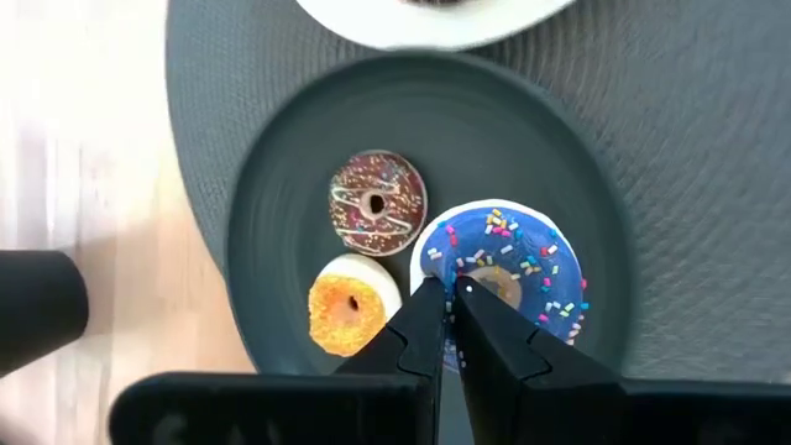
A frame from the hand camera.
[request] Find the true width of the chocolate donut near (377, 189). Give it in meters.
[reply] Approximately 0.047 m.
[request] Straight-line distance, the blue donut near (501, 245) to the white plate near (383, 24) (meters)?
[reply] Approximately 0.119 m.
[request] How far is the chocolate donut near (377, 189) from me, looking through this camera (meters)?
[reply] Approximately 0.180 m.
